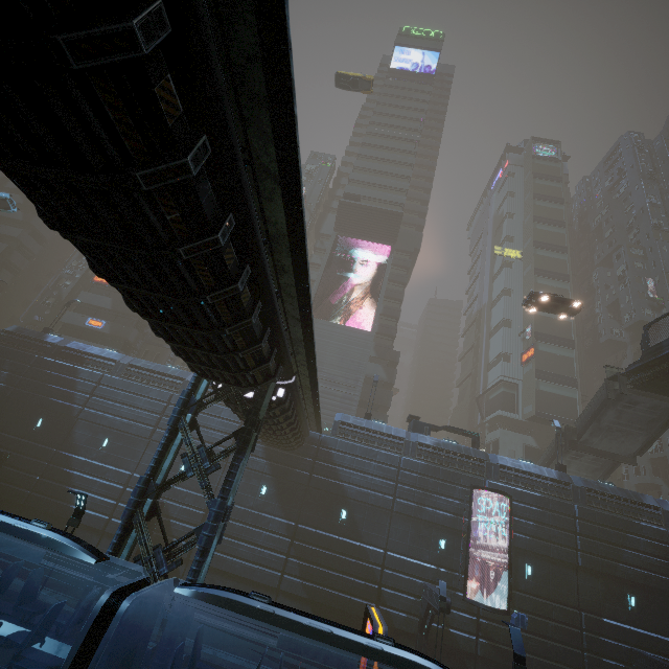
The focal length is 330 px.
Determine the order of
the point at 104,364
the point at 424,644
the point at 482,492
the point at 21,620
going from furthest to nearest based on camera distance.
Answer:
the point at 104,364 → the point at 482,492 → the point at 424,644 → the point at 21,620

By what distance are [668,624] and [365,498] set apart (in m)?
19.3

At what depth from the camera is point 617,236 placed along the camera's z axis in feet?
196

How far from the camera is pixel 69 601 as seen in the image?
16.8 meters

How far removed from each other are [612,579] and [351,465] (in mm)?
17625

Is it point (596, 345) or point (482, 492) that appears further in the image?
point (596, 345)

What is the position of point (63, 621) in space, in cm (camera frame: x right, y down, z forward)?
(-609, 644, 751)

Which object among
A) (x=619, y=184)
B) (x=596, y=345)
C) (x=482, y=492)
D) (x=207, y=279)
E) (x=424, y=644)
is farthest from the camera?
(x=619, y=184)

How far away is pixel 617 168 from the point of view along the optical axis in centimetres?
6700

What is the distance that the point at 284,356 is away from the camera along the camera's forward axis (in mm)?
11609

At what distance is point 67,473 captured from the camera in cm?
2325

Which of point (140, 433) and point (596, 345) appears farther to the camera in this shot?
point (596, 345)

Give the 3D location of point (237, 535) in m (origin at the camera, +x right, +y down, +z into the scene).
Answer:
(-6.27, 13.06, 21.70)

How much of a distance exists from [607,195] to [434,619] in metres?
82.3

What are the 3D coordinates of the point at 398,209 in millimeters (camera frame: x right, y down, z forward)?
(9087, -17657, 47281)

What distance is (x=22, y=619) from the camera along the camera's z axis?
7.61 m

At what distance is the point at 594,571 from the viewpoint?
21.2 m

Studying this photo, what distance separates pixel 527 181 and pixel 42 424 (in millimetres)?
80445

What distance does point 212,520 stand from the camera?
10.3m

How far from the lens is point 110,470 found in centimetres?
2336

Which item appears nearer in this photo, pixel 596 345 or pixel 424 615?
pixel 424 615

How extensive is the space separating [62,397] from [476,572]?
31897 millimetres

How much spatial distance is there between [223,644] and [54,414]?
20.0m
